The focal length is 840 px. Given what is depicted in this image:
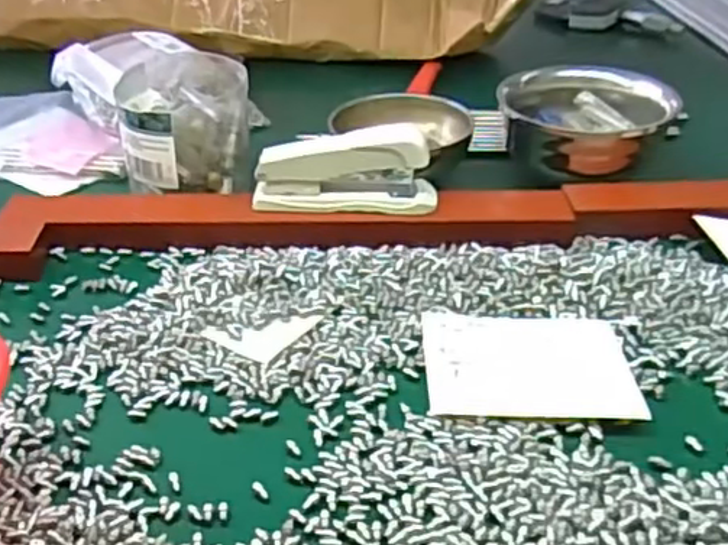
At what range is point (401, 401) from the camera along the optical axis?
45.6cm

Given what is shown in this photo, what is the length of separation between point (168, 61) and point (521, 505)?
0.498m

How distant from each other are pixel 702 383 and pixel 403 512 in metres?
0.193

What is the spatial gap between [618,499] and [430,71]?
54.5cm

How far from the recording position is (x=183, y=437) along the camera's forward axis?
0.430 metres

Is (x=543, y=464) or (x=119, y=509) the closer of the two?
(x=119, y=509)

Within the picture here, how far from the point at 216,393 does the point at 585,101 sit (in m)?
0.386

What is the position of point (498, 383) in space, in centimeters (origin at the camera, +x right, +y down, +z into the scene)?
(7.1, 6.1, 46.3)

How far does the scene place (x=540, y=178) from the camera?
65.2 centimetres

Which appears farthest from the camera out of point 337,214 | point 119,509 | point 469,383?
point 337,214

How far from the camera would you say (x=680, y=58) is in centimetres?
95.1

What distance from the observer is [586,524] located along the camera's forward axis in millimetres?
384

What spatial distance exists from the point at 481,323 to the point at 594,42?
23.53 inches

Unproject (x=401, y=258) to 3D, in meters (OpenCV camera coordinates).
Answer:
(0.023, -0.009, 0.562)

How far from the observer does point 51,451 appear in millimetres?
413

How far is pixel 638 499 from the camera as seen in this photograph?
40.1 centimetres

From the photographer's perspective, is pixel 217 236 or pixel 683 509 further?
pixel 217 236

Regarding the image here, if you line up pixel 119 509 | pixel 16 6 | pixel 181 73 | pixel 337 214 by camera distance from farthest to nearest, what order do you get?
pixel 16 6
pixel 181 73
pixel 337 214
pixel 119 509

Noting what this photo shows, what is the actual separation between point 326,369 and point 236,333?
63 millimetres

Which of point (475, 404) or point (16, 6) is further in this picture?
point (16, 6)

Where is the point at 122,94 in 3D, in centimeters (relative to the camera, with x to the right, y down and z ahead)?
(-18.6, -13.6, 63.0)

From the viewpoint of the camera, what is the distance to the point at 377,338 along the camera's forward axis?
501 mm

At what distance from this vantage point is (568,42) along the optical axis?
101.7 centimetres
